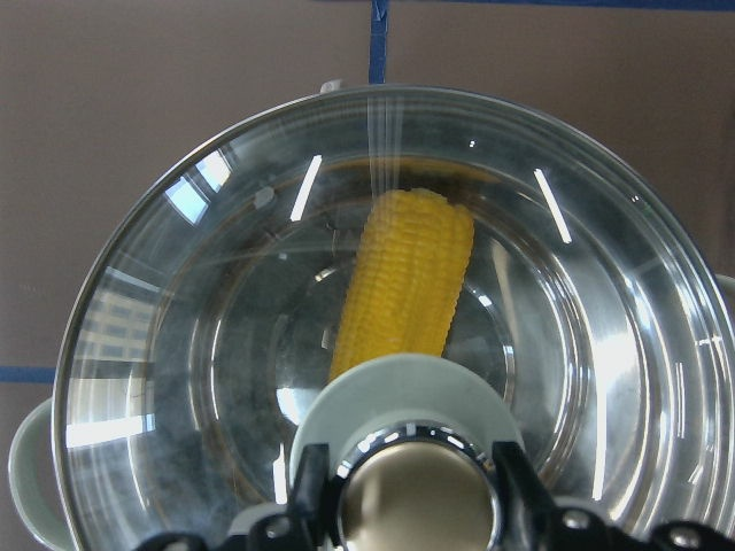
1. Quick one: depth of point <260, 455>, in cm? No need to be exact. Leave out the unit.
26
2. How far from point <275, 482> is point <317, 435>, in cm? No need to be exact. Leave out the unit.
13
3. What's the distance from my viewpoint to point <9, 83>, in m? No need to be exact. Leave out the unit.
0.32
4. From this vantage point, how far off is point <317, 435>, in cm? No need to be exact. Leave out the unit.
15
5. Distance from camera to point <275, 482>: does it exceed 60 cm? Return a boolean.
False
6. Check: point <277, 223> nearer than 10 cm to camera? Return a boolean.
False
